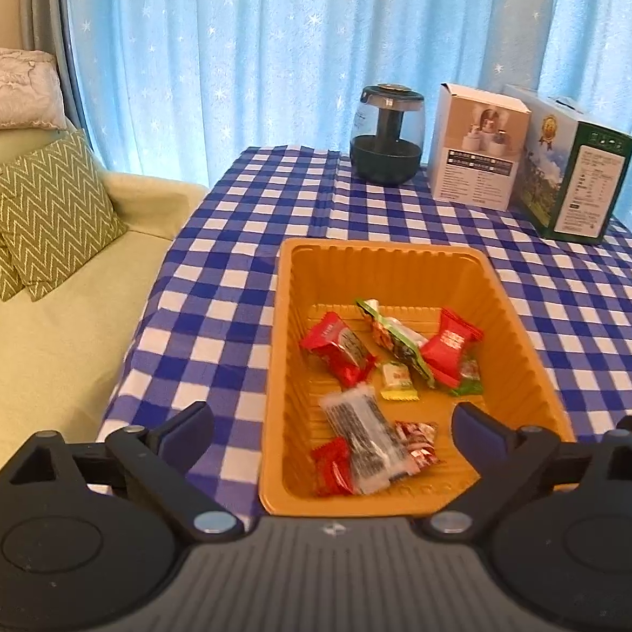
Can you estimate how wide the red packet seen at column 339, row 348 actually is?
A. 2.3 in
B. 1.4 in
B. 1.4 in
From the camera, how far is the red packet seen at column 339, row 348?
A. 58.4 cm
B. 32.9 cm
B. 32.9 cm
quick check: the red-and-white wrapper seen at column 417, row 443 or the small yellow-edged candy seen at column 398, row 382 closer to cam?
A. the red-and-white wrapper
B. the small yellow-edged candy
A. the red-and-white wrapper
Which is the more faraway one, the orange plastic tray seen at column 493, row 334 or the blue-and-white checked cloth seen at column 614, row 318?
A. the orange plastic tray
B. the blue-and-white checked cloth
B. the blue-and-white checked cloth
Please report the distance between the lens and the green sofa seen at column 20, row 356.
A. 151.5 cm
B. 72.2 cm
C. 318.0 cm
B. 72.2 cm
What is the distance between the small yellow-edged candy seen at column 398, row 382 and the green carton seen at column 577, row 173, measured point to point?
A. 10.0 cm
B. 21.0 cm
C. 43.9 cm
C. 43.9 cm
